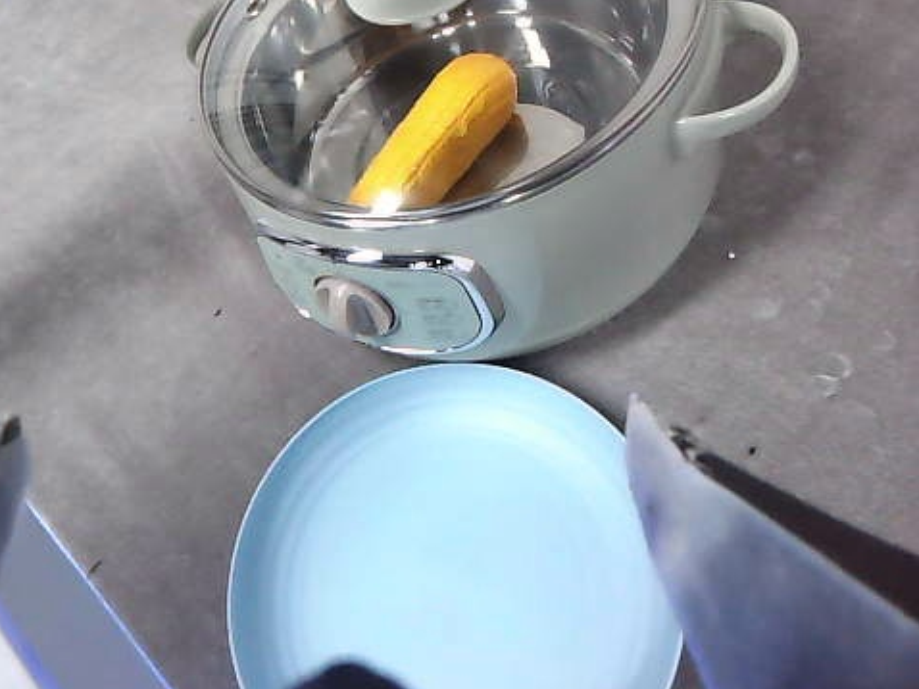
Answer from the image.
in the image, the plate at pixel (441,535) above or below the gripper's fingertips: below
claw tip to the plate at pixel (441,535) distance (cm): 4.3
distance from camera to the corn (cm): 44.1
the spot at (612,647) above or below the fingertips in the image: below
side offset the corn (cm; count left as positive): -6.8
